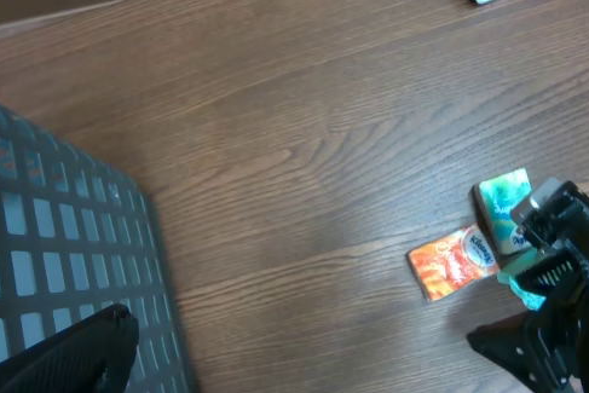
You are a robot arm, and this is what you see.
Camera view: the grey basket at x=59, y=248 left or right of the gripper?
Should be left.
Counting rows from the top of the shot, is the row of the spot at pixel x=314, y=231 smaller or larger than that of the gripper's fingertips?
The row number is smaller for the spot at pixel x=314, y=231.
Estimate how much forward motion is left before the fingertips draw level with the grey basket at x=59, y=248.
That'd be 14.0 cm.
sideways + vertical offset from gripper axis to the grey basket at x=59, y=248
Go 18.6 cm left and 7.5 cm down.
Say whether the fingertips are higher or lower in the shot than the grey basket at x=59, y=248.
The fingertips are lower in the shot.
